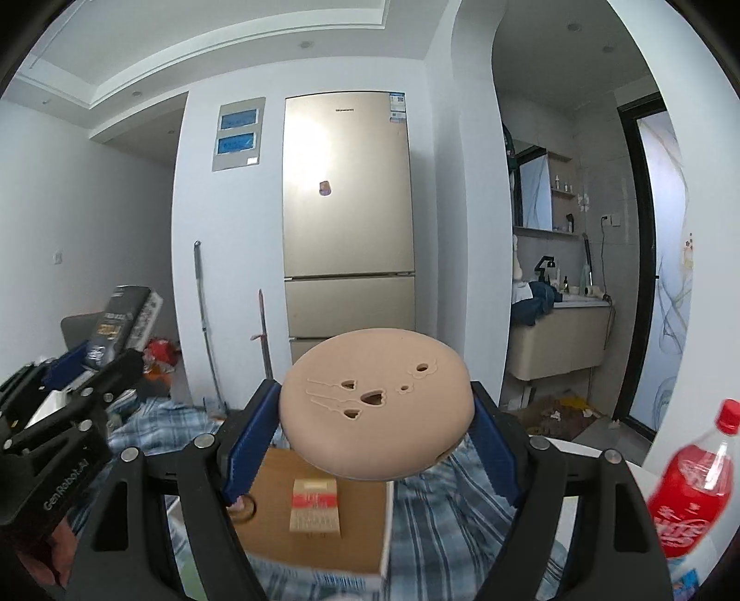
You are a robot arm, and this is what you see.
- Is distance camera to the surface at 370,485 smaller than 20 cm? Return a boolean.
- False
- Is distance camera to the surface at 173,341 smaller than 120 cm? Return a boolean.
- False
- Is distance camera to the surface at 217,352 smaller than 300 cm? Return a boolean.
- True
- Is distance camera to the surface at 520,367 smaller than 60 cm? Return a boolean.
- False
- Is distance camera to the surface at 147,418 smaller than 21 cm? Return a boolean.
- False
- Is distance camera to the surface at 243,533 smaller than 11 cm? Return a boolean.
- False
